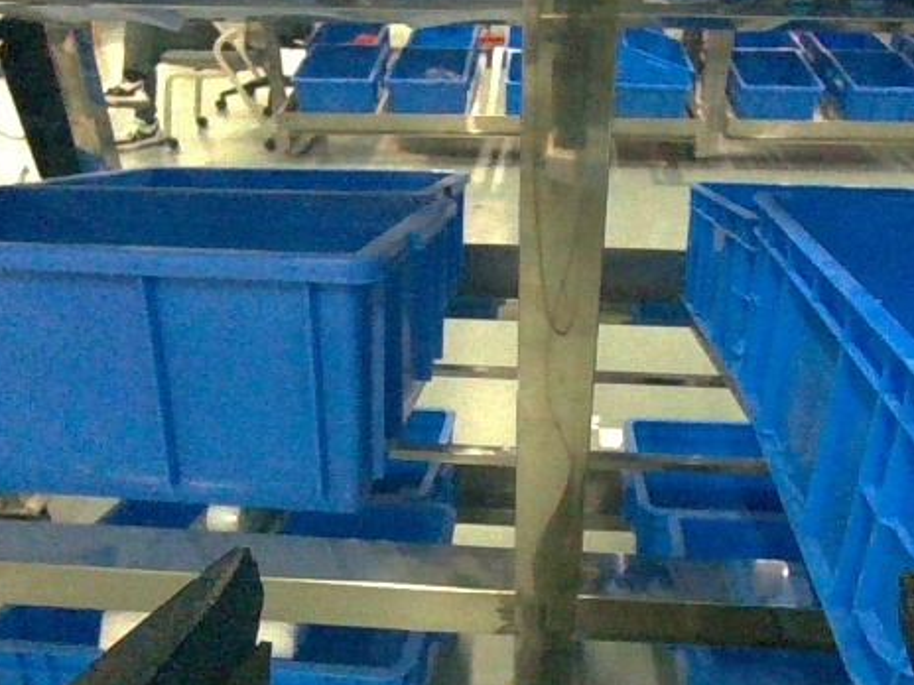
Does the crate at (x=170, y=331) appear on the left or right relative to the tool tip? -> left
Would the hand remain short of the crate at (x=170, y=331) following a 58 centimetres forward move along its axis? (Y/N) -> N
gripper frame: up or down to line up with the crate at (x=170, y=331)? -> down
